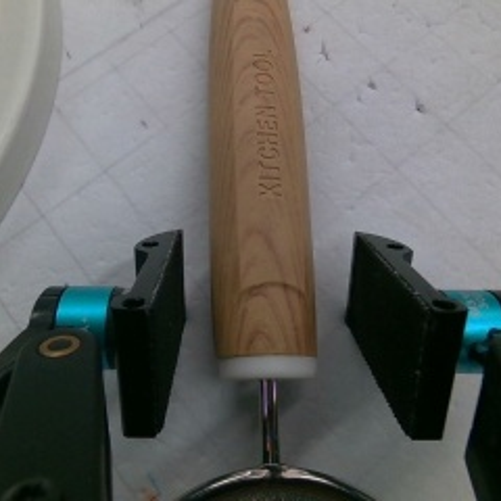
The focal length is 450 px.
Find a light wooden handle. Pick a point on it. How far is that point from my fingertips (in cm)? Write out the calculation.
Where the fingertips would meet: at (264, 280), depth ≈ 11.4 cm
Light wooden handle: at (259, 188), depth ≈ 8.6 cm
Ahead = object depth − fingertip depth = 8.6 − 11.4 = -2.8 cm
Right of the fingertips ≈ -0.3 cm
Down from the fingertips ≈ -1.9 cm
Straight-line distance = √(ahead² + right² + down²) = √((-2.8)² + (-0.3)² + (-1.9)²) = 3.4 cm
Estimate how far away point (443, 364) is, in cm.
6.7
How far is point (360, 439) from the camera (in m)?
0.101
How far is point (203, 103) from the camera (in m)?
0.125
